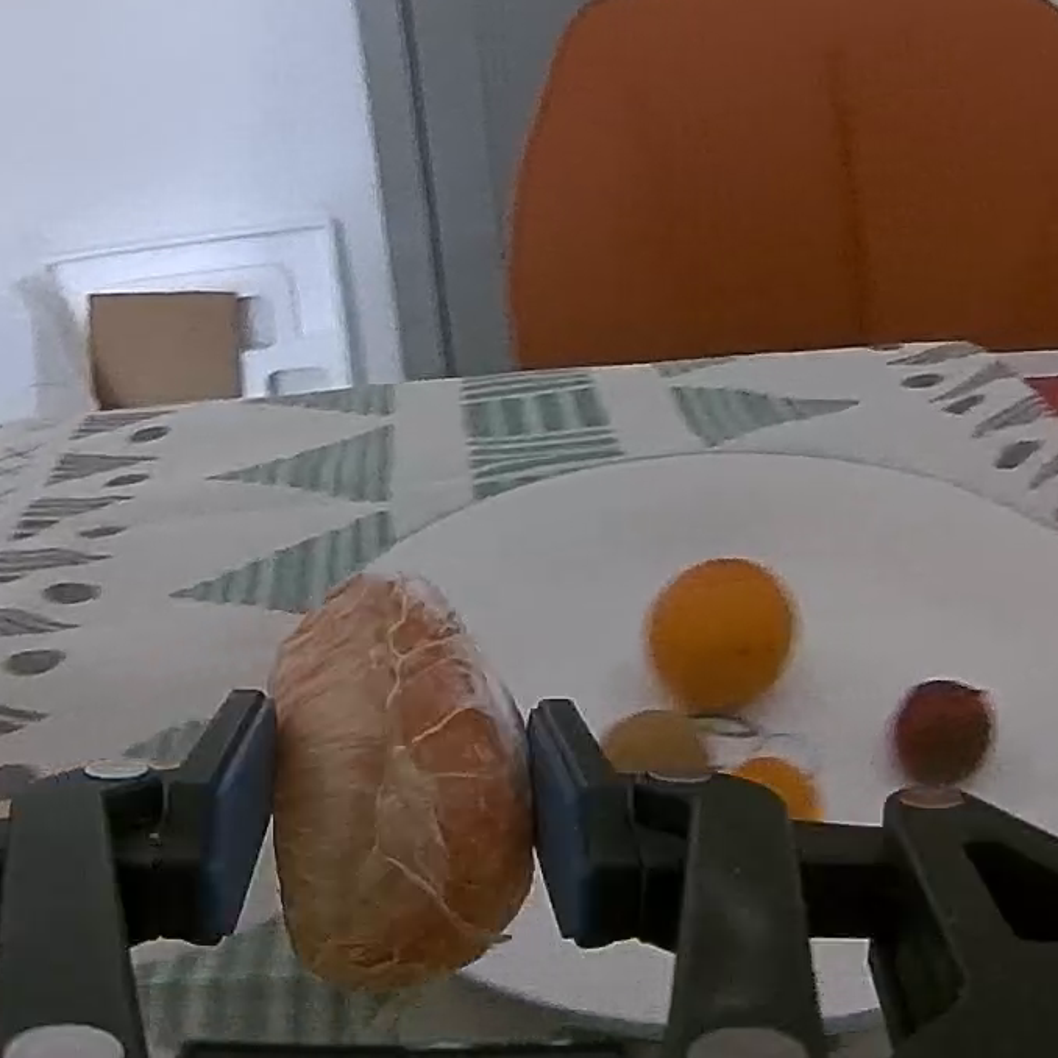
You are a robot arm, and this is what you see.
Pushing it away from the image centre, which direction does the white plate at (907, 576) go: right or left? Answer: Right
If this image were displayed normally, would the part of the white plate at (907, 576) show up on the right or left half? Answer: Right
